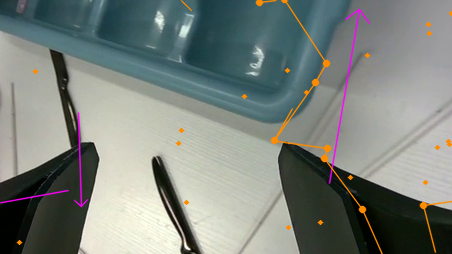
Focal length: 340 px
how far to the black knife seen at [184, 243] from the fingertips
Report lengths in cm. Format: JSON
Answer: {"estimate_cm": 24.2}
